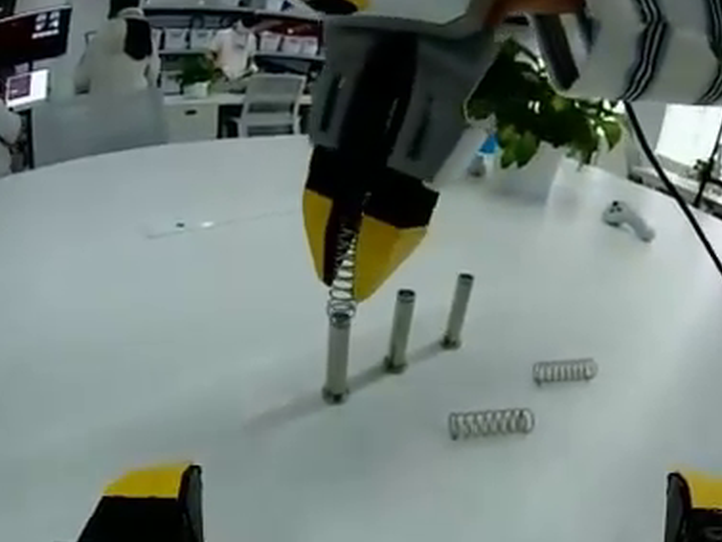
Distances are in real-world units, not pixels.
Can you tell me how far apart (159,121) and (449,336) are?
1.20 m

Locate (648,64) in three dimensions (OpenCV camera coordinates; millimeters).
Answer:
(128, -102, 137)

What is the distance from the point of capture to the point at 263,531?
0.16 m

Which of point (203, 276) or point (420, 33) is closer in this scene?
point (420, 33)

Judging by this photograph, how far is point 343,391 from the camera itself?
9.45 inches

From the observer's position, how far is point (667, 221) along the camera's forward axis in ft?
2.91

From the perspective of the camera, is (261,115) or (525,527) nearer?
(525,527)

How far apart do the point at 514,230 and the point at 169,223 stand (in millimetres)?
487

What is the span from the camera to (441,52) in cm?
13.9

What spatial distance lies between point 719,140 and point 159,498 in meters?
3.16

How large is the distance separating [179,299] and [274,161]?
1.809 feet

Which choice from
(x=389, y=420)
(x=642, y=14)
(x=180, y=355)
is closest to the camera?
(x=642, y=14)

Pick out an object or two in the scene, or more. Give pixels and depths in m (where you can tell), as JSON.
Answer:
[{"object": "spring", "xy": [341, 290], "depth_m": 0.205}, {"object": "white table", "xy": [73, 311]}]

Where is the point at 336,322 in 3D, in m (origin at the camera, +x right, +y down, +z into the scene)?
(-0.014, 0.027, 0.217)

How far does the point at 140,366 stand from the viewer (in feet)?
0.81

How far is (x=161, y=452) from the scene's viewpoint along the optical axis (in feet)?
0.61

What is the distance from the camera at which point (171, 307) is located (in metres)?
0.31

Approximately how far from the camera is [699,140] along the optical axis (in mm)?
3473
